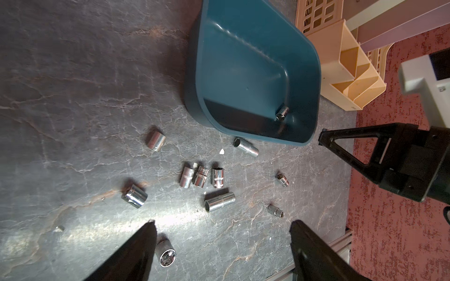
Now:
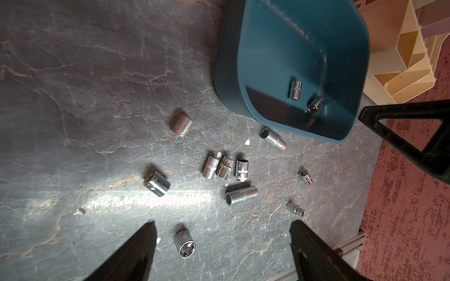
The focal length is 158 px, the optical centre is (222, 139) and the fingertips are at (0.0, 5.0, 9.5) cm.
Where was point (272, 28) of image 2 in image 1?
[235, 52]
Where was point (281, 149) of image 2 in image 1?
[254, 156]
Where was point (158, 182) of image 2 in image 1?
[136, 194]
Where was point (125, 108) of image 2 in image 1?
[102, 129]
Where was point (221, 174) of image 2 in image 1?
[197, 183]
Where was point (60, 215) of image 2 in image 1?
[39, 233]
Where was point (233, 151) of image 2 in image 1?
[208, 161]
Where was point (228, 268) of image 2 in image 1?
[213, 276]
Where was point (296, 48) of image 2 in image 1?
[259, 67]
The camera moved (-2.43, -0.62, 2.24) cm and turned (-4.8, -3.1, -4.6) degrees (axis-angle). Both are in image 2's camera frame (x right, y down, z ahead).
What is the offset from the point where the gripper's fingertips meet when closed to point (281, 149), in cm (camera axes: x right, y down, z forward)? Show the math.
Same point in image 1: (254, 156)
Lens distortion: small
With the camera's turn undone = (254, 156) rotated by (4.8, 3.1, 4.6) degrees = (262, 146)
Parallax in x = 262 − 281 = -19 px
Pixels from centre = 262 − 222 = 40 px
Depth = (focal length × move right − pixels from centre × move ahead) / parallax = (158 × (-2.43) − 40 × 2.24) / (-19) = (-383.94 − 89.6) / (-19) = -473.54 / (-19) = 24.9 cm
Right of the camera = (x − centre x) × depth / focal length = (281 − 222) × 24.9 / 158 = 9.3 cm
Down from the camera = (y − centre y) × depth / focal length = (149 − 139) × 24.9 / 158 = 1.6 cm
From the fingertips = (right, down, depth) − fingertips = (9.3, 1.6, 24.9) − (0.0, 5.0, 9.5) = (9.3, -3.4, 15.4) cm
Would the fingertips close on that exact spot? no
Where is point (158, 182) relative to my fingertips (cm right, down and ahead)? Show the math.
Same point in image 1: (136, 194)
Lens distortion: small
With the camera's turn undone = (136, 194) rotated by (4.8, 3.1, 4.6) degrees = (145, 172)
Parallax in x = 145 − 158 = -13 px
Pixels from centre = 145 − 222 = -77 px
Depth = (focal length × move right − pixels from centre × move ahead) / parallax = (158 × (-2.43) − (-77) × 2.24) / (-13) = (-383.94 − (-172.48)) / (-13) = -211.46 / (-13) = 16.3 cm
Right of the camera ≈ -6.6 cm
Down from the camera ≈ 4.1 cm
From the fingertips = (right, down, depth) − fingertips = (-6.6, 4.1, 16.3) − (0.0, 5.0, 9.5) = (-6.6, -0.9, 6.8) cm
Would the fingertips close on that exact spot? no
